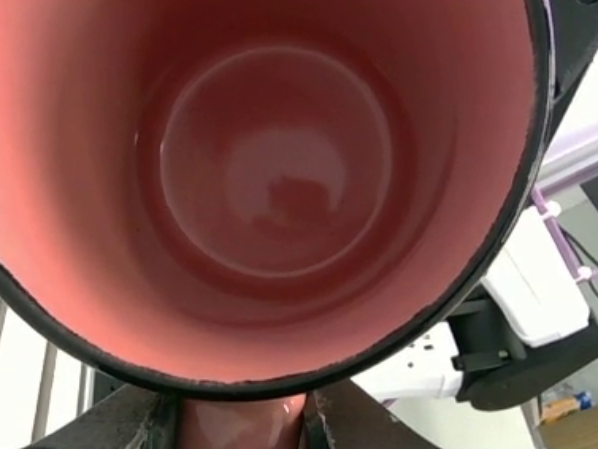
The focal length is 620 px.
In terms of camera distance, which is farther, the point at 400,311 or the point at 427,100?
the point at 427,100

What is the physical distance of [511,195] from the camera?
3.20 inches

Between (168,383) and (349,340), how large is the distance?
0.026 meters

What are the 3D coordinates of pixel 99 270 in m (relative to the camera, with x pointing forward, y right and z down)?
(0.108, -0.035, 0.008)

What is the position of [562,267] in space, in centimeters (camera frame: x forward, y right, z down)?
(43.7, 18.4, 3.0)

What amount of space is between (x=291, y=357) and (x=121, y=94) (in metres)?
0.067

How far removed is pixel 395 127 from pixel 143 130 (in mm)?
55

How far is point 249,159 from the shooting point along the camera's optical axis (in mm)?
142

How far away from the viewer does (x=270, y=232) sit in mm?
140

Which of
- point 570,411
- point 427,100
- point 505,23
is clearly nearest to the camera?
point 505,23

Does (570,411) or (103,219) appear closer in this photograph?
(103,219)

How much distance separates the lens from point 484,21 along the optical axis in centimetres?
9.0

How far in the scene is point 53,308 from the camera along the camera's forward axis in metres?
0.085

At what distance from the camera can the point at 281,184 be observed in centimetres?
14.1

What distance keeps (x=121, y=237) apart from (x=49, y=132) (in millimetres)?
26

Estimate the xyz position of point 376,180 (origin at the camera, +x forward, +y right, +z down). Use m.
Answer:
(0.134, 0.017, -0.009)

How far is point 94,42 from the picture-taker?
112 mm

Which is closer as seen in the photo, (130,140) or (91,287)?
(91,287)

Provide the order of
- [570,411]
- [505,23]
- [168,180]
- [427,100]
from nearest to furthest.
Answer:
[505,23] → [427,100] → [168,180] → [570,411]

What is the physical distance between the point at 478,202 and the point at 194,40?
2.96 inches

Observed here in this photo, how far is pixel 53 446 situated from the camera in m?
0.079

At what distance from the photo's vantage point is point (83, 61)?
111 mm
